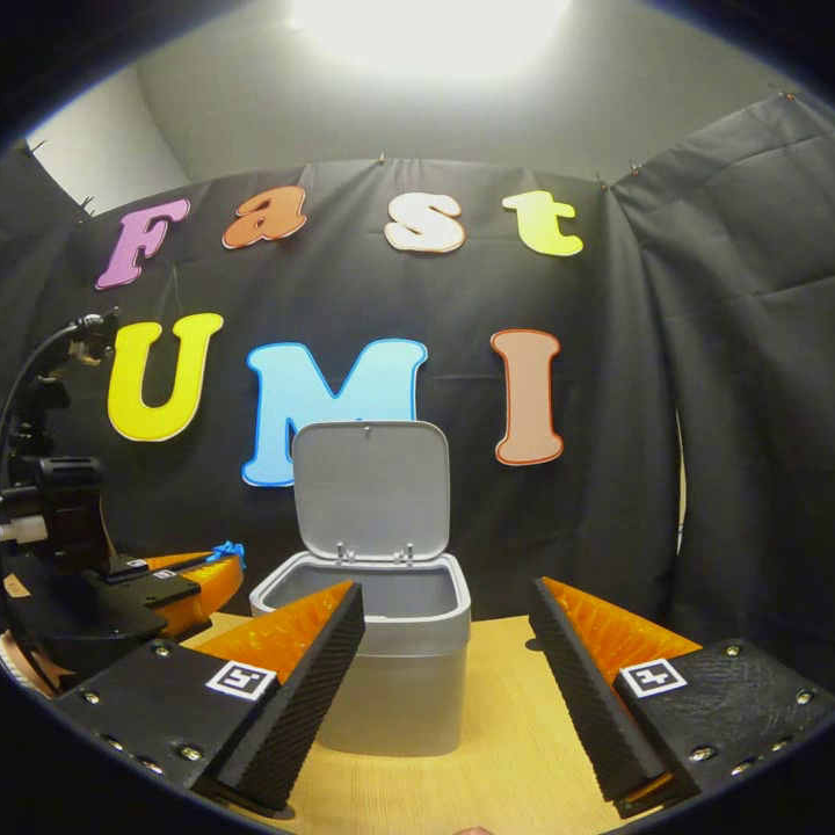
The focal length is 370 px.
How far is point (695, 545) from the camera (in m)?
0.64
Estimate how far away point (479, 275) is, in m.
0.74
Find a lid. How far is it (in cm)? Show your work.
Pixel: (368, 462)
Opposite edges: (293, 491), (449, 491)
Span in the image = 449 - 293 = 156 px
Actual span ≈ 19.6 cm
Depth = focal length · actual span / span in the image = 370 · 19.6 / 156 = 46.5 cm
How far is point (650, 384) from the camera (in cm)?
73.3
